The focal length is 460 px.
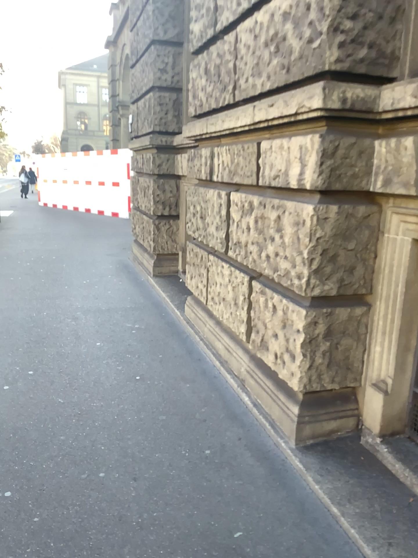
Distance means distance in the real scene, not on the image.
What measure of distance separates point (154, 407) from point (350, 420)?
1167mm

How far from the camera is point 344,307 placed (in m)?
2.30

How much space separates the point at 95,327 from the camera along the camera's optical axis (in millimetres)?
4270

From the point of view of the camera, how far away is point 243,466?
2.29 m

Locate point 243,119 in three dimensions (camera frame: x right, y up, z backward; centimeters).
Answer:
(22, 95, -286)

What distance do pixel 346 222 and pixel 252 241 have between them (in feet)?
2.46

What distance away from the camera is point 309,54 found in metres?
2.11

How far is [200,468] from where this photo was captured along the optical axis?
228 cm

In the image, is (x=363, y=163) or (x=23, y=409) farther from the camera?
(x=23, y=409)

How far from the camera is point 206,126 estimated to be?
3.56m

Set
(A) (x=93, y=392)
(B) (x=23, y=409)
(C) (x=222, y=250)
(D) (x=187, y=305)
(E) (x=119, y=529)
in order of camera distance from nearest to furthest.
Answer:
(E) (x=119, y=529)
(B) (x=23, y=409)
(A) (x=93, y=392)
(C) (x=222, y=250)
(D) (x=187, y=305)

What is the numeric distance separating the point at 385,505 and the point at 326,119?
175 centimetres

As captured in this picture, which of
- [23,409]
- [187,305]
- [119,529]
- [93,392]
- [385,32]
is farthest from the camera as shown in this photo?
[187,305]

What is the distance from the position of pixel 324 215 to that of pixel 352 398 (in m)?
1.05

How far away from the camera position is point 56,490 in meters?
2.12

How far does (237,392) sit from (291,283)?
3.32 feet

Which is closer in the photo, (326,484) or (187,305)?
(326,484)

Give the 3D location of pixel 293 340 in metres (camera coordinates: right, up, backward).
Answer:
(0.45, -0.35, -2.39)

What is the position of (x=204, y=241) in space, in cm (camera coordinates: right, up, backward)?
(-3, 26, -382)

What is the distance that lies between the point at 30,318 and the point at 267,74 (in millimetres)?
3268

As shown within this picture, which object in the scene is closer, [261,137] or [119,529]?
[119,529]

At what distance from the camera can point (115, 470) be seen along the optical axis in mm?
2262

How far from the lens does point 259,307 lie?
2764 mm
